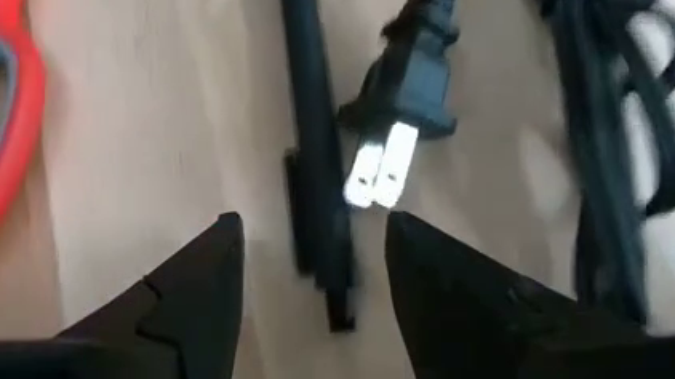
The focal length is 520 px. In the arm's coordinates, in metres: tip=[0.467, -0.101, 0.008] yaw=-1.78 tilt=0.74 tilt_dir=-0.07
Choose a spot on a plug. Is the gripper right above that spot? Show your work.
Plug: pixel (400, 111)
Going straight down, the gripper lands at: (323, 239)
Error right in the picture ~ 0.018 m
Error up in the picture ~ 0.024 m
Picture right, in the arm's axes = (cos(yaw), sin(yaw)) = (cos(-1.78), sin(-1.78)) = (-0.208, -0.978)
Picture up, in the arm's axes = (-sin(yaw), cos(yaw)) = (0.978, -0.208)
Move = error right * picture right + error up * picture up = 0.018 * (-0.208, -0.978) + 0.024 * (0.978, -0.208) = (0.020, -0.023) m
Target = tip + move = (0.467, -0.101) + (0.020, -0.023) = (0.487, -0.124) m
Length of the move = sqrt(0.020**2 + (-0.023)**2) = 0.030 m
Lined up (within 0.02 m)? 0.030 >= 0.02, so no
